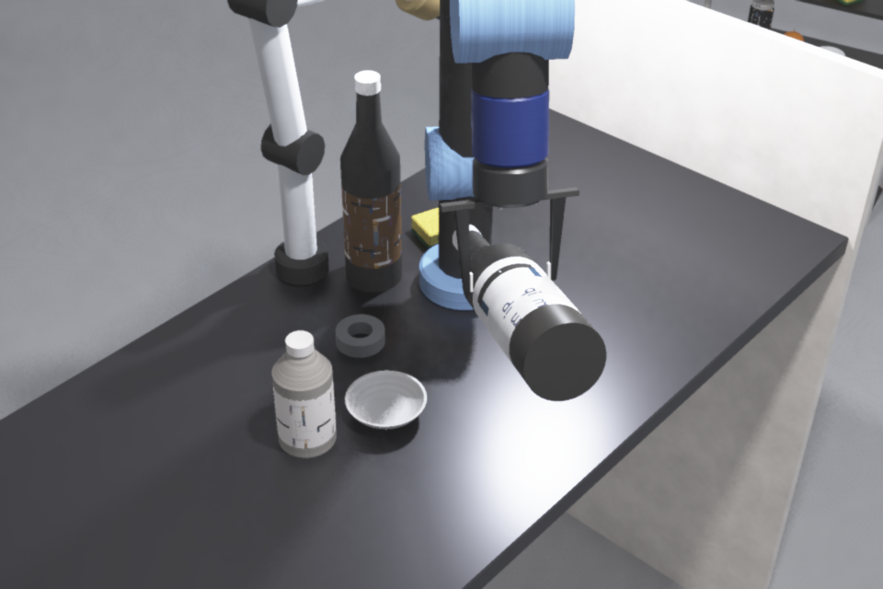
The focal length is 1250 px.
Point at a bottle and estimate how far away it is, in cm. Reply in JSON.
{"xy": [371, 195], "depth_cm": 157.1}
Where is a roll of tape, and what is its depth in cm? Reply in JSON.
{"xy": [361, 343], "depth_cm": 155.6}
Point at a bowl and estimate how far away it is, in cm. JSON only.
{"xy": [385, 399], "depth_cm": 149.8}
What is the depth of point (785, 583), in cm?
241.0
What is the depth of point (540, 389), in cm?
108.2
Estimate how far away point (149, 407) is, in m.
1.491
